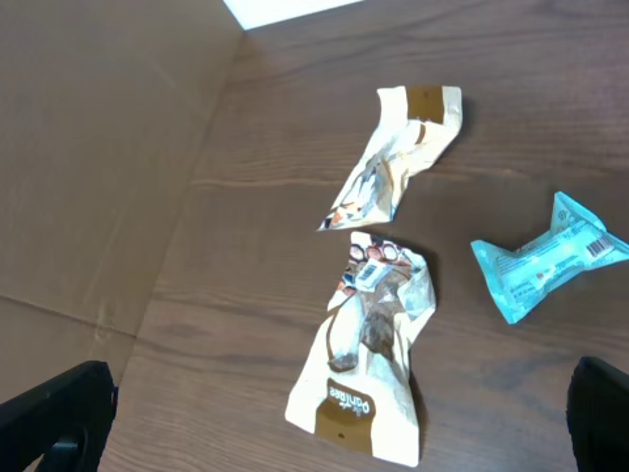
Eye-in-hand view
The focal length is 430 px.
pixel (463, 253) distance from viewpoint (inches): 18
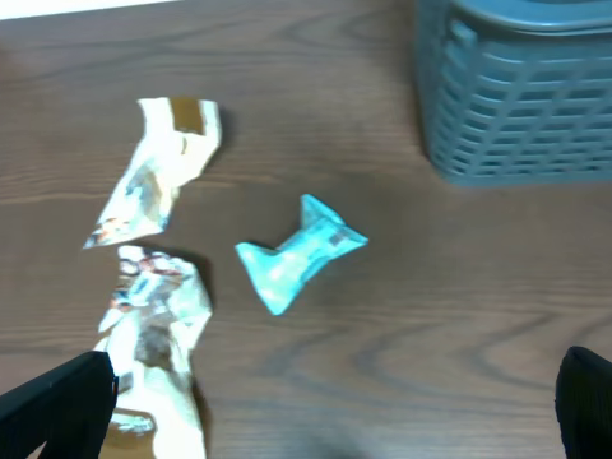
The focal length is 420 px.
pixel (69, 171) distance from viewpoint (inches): 22
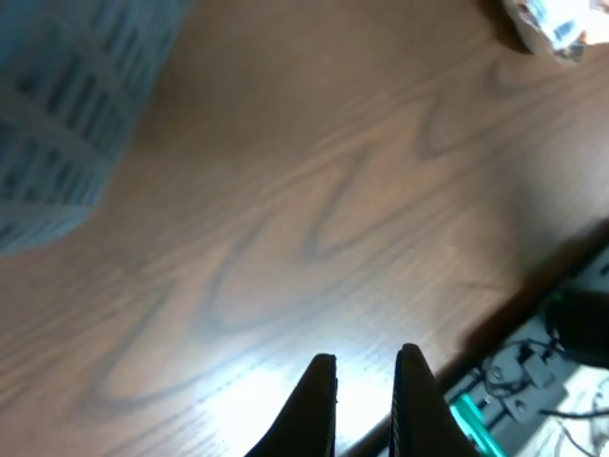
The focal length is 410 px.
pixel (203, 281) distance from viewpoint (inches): 13
